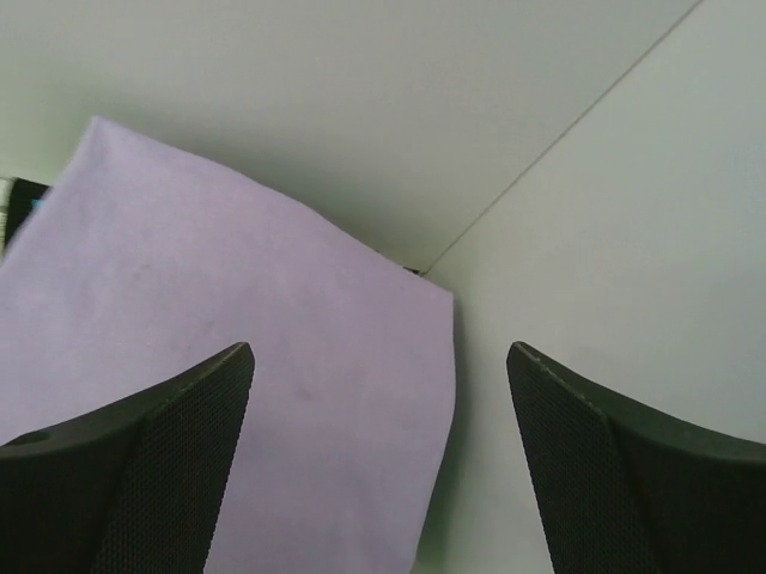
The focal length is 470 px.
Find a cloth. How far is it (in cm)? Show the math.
Position in the image: (156, 260)
Edge pixels: (14, 242), (430, 495)
Apparent span = sqrt((430 - 14)^2 + (495 - 242)^2) = 487 px
Real span ≈ 25.3 cm
Distance from the camera = focal length * real span / apparent span = 470 * 25.3 / 487 = 24.4 cm
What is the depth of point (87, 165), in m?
0.253
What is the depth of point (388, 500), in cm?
25.4
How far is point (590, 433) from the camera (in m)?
0.091
